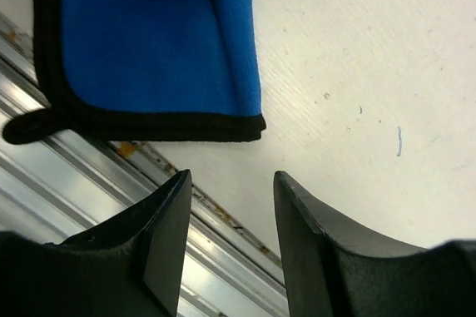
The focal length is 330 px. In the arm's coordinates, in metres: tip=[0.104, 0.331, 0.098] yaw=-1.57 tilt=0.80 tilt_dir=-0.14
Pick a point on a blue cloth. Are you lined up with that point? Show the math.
Blue cloth: at (156, 42)
Spot straight below the gripper: (215, 154)
Gap right in the image ~ -0.039 m
Gap up in the image ~ 0.074 m
Image right, in the arm's axes = (cos(yaw), sin(yaw)) = (cos(-1.57), sin(-1.57)) = (0.001, -1.000)
Image up, in the arm's axes = (-sin(yaw), cos(yaw)) = (1.000, 0.001)
Move = gap right * image right + gap up * image up = -0.039 * (0.001, -1.000) + 0.074 * (1.000, 0.001) = (0.074, 0.039) m
Target = tip + move = (0.104, 0.331) + (0.074, 0.039) = (0.178, 0.370) m
Distance to move = sqrt(0.074**2 + 0.039**2) = 0.084 m
Lined up (within 0.02 m)? 0.084 >= 0.02, so no
